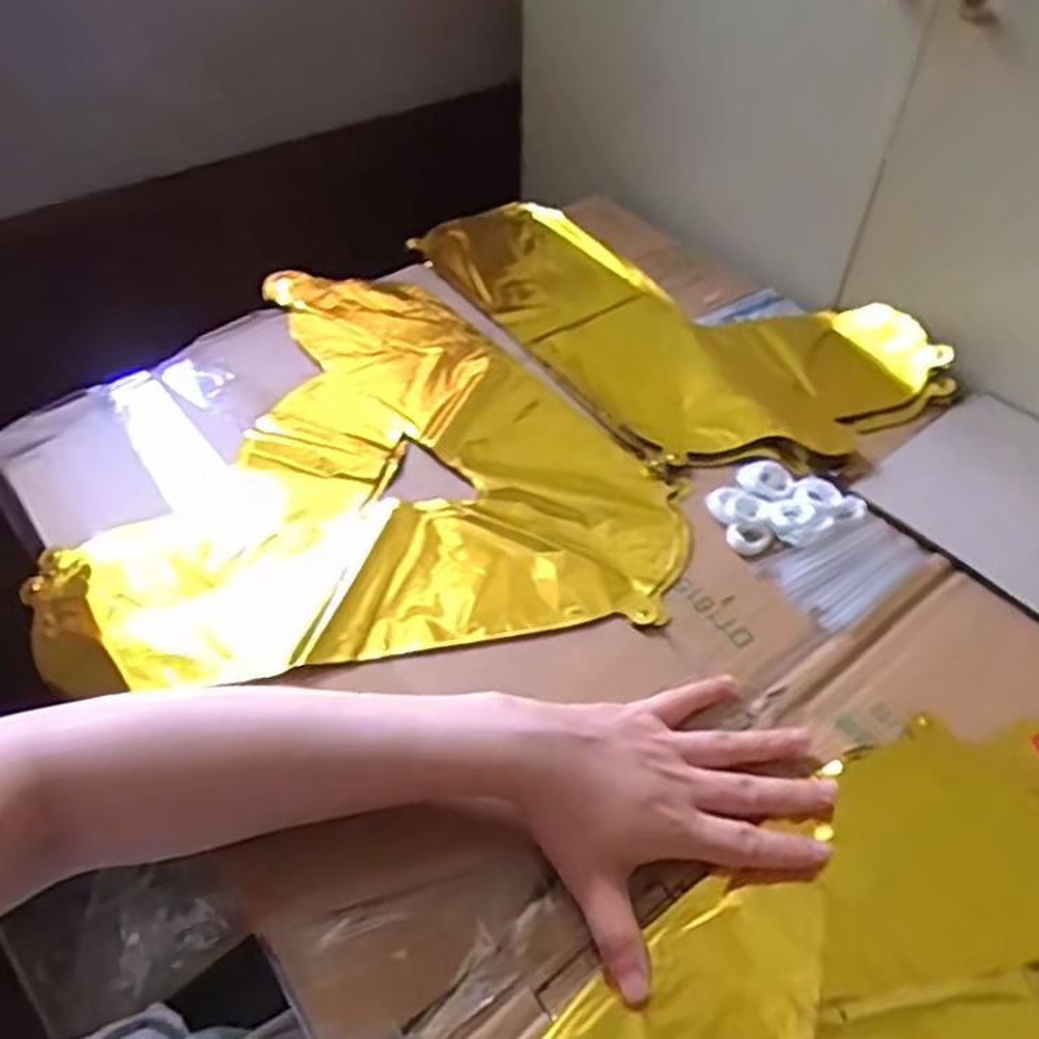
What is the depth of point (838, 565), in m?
0.50
